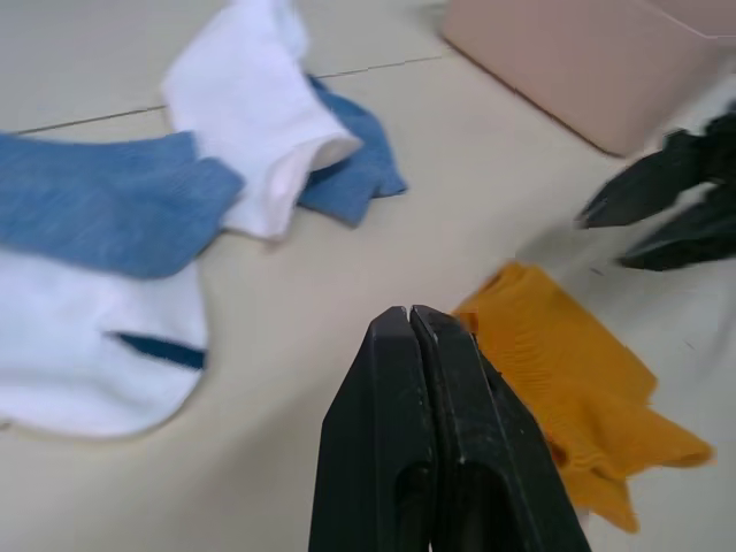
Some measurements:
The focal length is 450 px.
* **the point at 276,260 depth estimate:** 223 millimetres
* **Euclidean the point at 635,444–the point at 140,276:** 210 millimetres
* **closer: the point at 298,81 or the point at 702,252:** the point at 702,252
